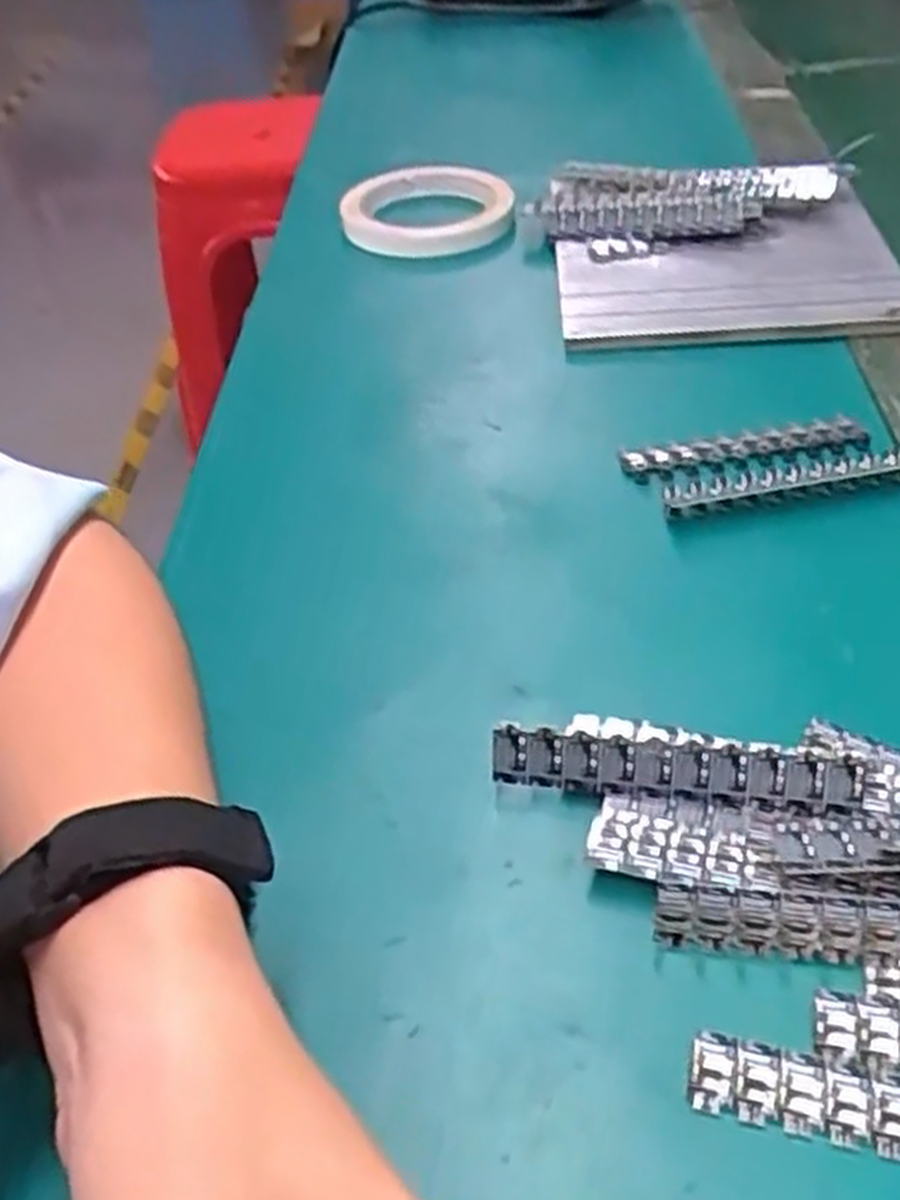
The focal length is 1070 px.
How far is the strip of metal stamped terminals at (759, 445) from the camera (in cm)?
46.1
